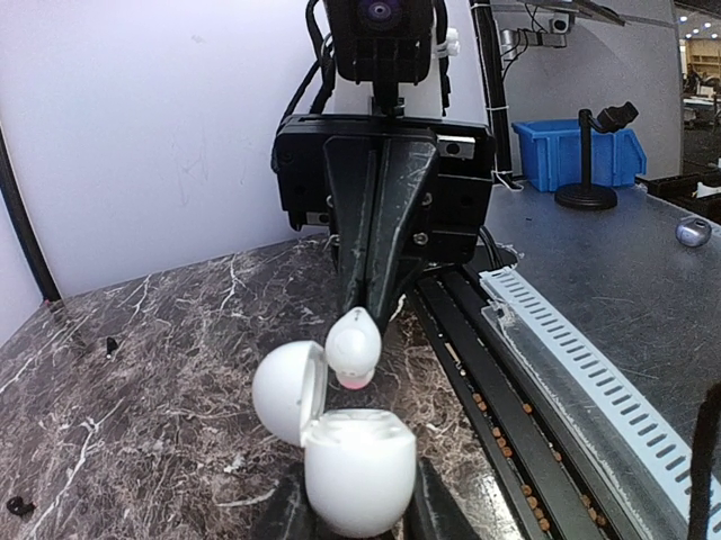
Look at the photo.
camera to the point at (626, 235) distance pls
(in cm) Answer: approximately 42.8 cm
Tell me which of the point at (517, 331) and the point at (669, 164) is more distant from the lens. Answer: the point at (669, 164)
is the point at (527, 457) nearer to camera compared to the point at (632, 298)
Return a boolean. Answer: true
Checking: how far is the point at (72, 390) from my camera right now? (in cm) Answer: approximately 35.4 cm
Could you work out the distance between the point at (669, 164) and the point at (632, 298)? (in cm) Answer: approximately 108.8 cm
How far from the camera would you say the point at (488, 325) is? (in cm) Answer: approximately 33.7 cm
